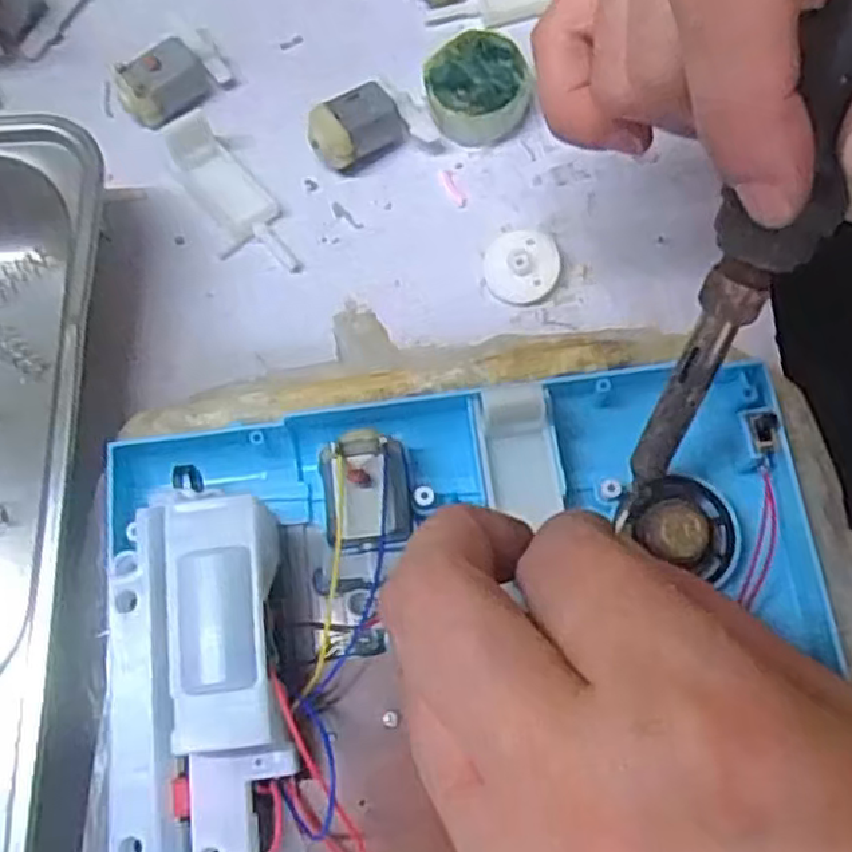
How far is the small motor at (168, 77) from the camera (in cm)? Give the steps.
Endpoints: (122, 107), (202, 60)
Physical size ≈ 3.1 cm
Size in pixels = √((202 - 122)² + (107 - 60)²) = 93 px
Focal length ≈ 900 px
Depth = focal length · physical size / size in pixels = 900 · 3.1 / 93 = 30.0 cm
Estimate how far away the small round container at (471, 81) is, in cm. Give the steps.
Endpoints: (478, 29), (478, 148)
Physical size ≈ 3.9 cm
Size in pixels = 148 - 29 = 119 px
Depth = focal length · physical size / size in pixels = 900 · 3.9 / 119 = 29.5 cm
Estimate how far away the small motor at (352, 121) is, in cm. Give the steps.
Endpoints: (311, 148), (397, 105)
Physical size ≈ 3.1 cm
Size in pixels = √((397 - 311)² + (148 - 105)²) = 96 px
Depth = focal length · physical size / size in pixels = 900 · 3.1 / 96 = 29.1 cm
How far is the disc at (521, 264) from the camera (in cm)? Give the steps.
Endpoints: (481, 267), (562, 267)
Physical size ≈ 2.5 cm
Size in pixels = 562 - 481 = 81 px
Depth = focal length · physical size / size in pixels = 900 · 2.5 / 81 = 27.8 cm
